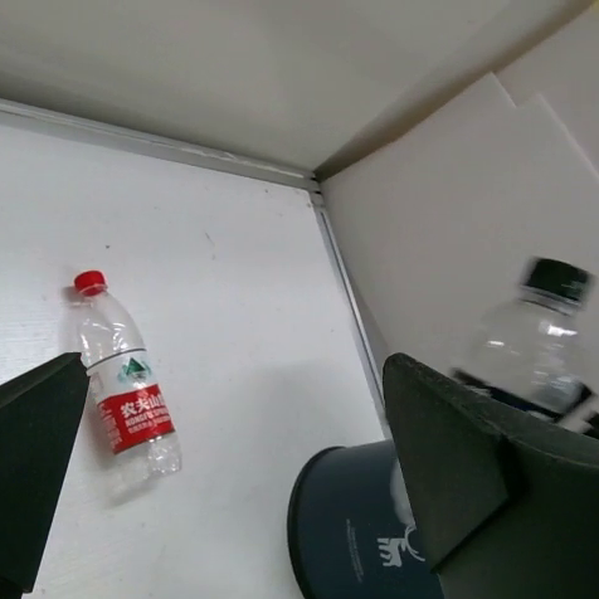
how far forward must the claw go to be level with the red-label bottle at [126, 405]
14.3 centimetres
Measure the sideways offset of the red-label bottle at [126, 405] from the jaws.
left 11.4 centimetres
